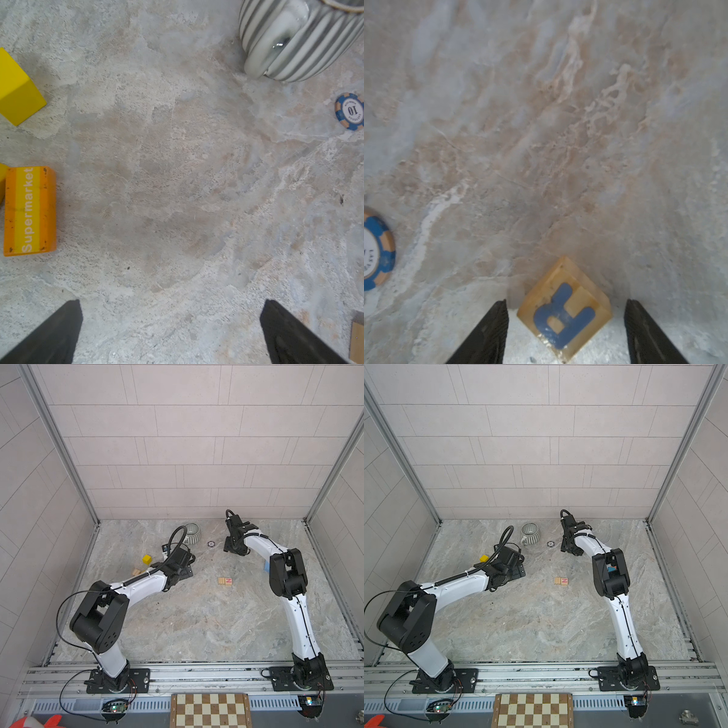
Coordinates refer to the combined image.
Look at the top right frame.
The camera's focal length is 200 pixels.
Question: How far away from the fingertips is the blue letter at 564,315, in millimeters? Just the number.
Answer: 10

